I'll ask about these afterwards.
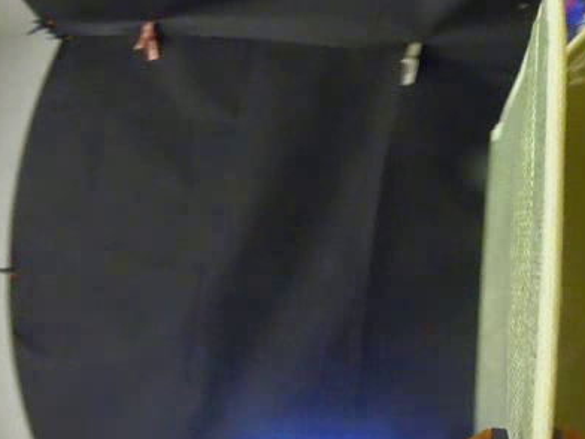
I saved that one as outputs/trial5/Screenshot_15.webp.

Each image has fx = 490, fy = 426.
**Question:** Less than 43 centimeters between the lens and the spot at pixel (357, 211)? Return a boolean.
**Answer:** False

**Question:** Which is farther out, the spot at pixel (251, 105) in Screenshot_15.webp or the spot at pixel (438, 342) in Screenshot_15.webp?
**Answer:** That would be the spot at pixel (251, 105) in Screenshot_15.webp.

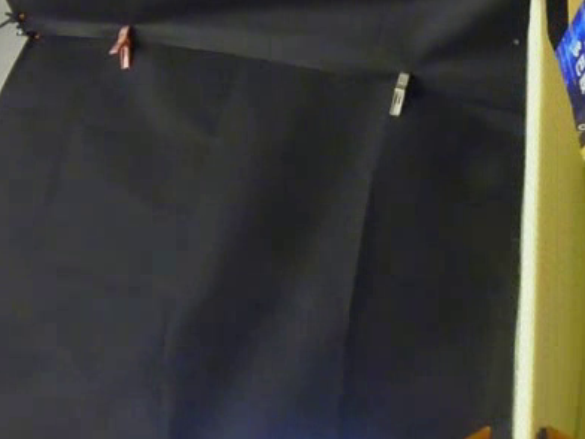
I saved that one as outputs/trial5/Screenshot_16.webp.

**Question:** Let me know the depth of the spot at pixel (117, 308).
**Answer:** I'd say 101.5 centimeters.

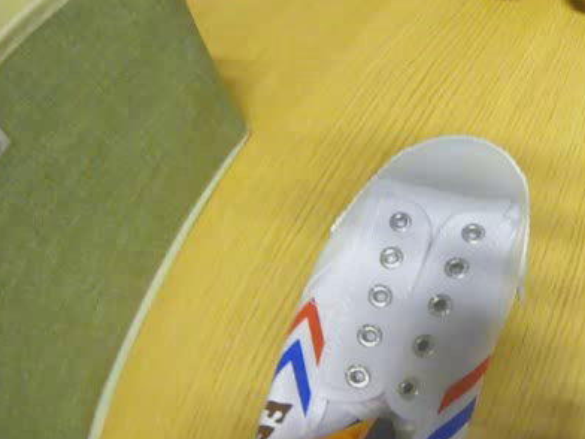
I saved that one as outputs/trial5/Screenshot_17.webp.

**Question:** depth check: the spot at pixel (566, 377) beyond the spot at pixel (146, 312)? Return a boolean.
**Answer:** False

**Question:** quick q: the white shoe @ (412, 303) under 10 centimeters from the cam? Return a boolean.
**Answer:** False

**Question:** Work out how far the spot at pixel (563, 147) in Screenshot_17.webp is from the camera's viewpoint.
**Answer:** Estimated at 24.6 centimeters.

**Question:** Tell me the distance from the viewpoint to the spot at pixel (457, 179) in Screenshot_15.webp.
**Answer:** Somewhere near 101.4 centimeters.

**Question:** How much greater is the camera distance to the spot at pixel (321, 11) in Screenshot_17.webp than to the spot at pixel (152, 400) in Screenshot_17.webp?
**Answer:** Estimated 13.9 centimeters.

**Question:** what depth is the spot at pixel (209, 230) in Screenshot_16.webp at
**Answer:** Close to 103.8 centimeters.

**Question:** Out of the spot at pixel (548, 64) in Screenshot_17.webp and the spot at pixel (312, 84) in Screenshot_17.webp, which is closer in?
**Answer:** Closer: the spot at pixel (548, 64) in Screenshot_17.webp

